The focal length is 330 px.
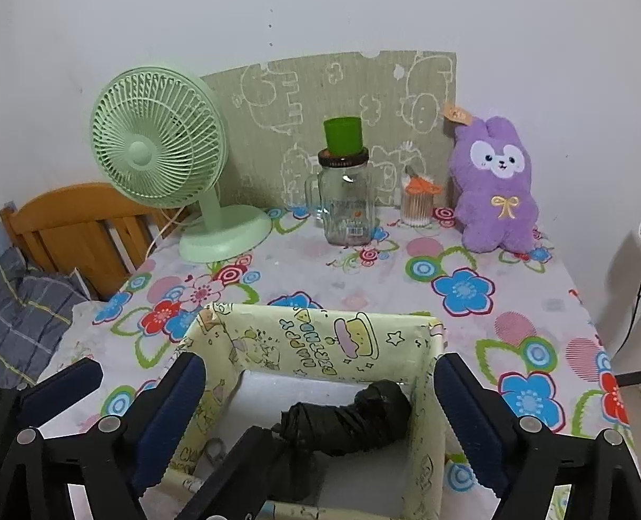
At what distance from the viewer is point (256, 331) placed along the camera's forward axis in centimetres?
26.5

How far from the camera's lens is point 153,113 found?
33.0 centimetres

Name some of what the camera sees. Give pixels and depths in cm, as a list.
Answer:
- black folded umbrella [348,422]: 21.8 cm
- purple plush bunny [498,188]: 40.8 cm

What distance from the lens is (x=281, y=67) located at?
48.2cm

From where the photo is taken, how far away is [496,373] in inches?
10.89

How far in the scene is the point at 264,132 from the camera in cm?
55.9

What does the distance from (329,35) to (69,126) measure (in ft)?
2.198

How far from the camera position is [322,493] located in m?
0.203

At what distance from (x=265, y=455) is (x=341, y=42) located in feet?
1.789

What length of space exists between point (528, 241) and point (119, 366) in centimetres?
59.6

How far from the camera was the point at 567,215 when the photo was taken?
20.22 inches

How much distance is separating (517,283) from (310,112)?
16.78 inches

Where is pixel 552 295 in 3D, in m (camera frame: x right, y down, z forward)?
(0.306, 0.044, 0.347)

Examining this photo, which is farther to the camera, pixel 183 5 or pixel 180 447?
pixel 183 5

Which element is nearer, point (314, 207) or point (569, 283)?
point (569, 283)

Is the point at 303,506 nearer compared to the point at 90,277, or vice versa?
the point at 303,506

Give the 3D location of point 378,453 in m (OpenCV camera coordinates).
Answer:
(0.047, 0.157, 0.226)

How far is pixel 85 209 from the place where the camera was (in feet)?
2.310
